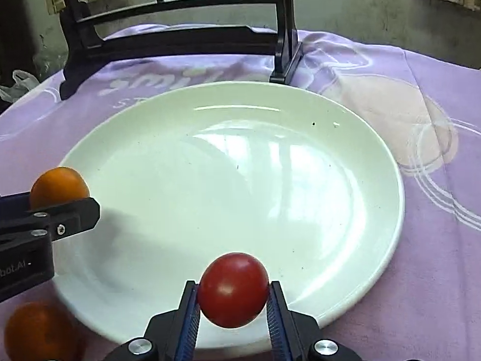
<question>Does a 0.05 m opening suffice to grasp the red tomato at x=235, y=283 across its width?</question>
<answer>Yes</answer>
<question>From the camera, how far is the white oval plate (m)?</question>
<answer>Roughly 0.226 m</answer>
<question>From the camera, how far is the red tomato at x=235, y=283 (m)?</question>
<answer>Roughly 0.102 m</answer>
